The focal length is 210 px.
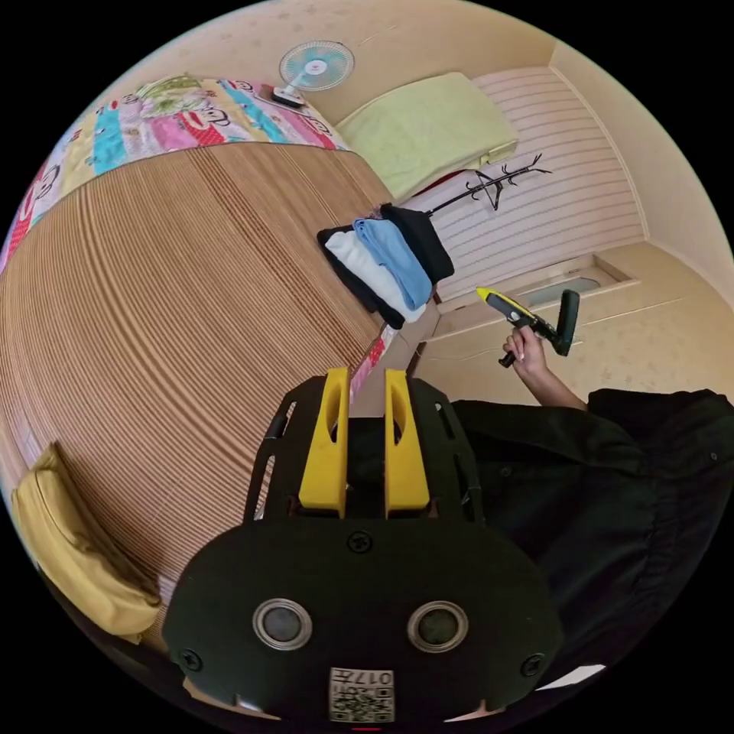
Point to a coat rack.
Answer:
[497, 180]

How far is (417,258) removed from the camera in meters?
0.724

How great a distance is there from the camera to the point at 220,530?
0.813 feet

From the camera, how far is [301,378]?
0.436 metres

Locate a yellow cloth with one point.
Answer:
(69, 550)
